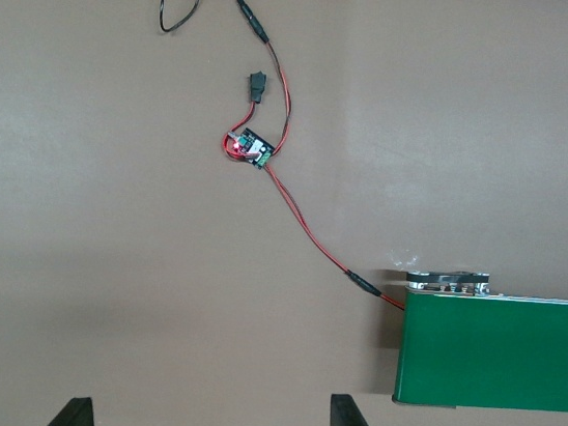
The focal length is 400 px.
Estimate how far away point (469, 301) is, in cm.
51.4
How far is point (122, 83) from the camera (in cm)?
54.2
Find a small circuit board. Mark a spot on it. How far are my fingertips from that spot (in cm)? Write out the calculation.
Where the fingertips would meet: at (214, 405), depth ≈ 16.4 cm
Small circuit board: at (258, 150), depth ≈ 54.3 cm
Forward = object depth - fingertip depth = 54.3 - 16.4 = 37.9 cm
Right of the fingertips ≈ 3.6 cm
Down from the fingertips ≈ -20.1 cm
Straight-line distance = sqrt(forward^2 + right^2 + down^2) = sqrt(37.9^2 + 3.6^2 + (-20.1)^2) = 43.1 cm
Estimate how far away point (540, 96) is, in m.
0.548
